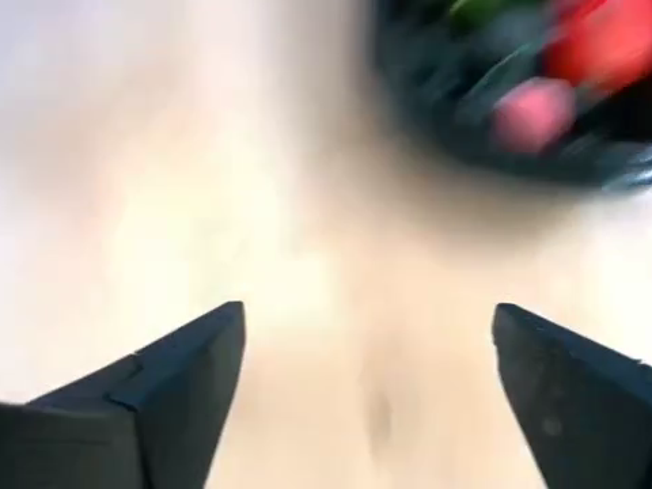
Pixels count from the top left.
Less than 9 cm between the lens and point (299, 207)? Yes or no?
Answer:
No.
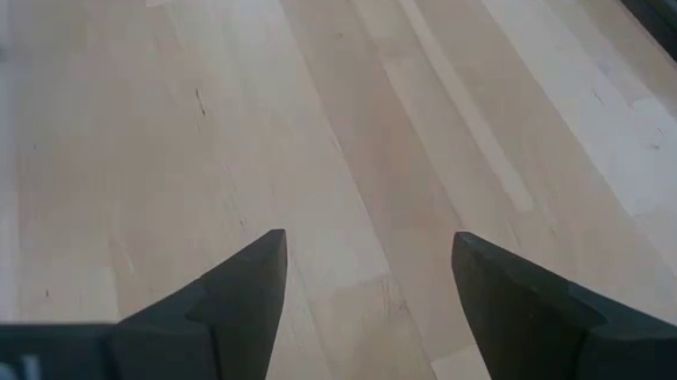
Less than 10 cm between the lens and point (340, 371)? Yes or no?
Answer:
No.
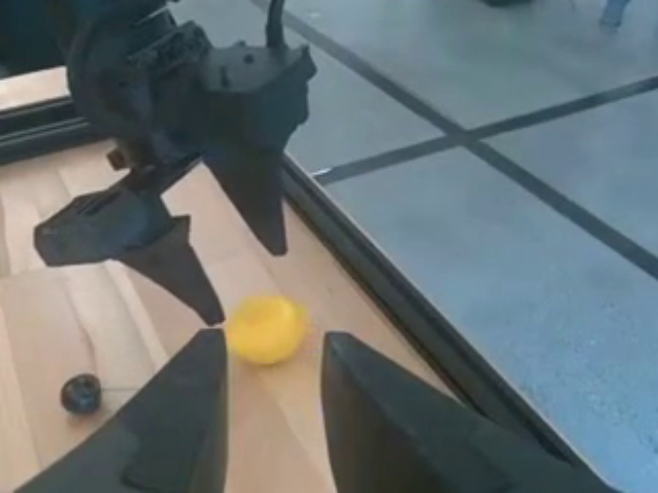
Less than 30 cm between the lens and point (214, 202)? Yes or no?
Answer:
No.
